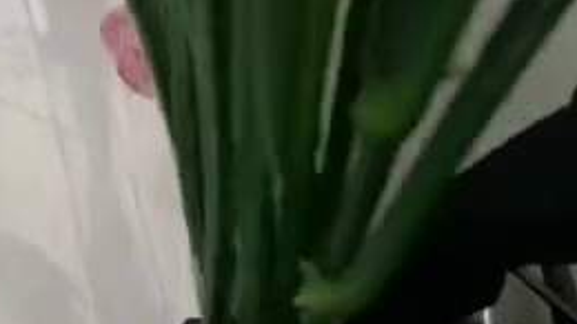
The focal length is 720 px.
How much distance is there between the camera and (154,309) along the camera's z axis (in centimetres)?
44.8

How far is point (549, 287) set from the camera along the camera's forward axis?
1.447m

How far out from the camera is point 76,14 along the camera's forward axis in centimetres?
59.2

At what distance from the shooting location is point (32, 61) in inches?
21.69

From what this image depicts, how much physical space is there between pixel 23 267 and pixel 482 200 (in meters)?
0.681

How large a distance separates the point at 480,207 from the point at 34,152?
64.8cm

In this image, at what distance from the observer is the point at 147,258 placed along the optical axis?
0.469m

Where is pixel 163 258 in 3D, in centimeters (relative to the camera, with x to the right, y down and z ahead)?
(-8.4, 6.4, 47.1)

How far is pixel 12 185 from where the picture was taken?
47.9 centimetres

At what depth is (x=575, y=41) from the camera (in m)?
2.289

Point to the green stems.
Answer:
(331, 107)

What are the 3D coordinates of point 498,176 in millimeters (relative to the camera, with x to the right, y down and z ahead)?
(260, 21, 975)

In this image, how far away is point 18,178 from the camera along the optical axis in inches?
19.01

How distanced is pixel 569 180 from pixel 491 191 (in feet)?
0.312

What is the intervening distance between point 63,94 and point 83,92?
0.61 inches
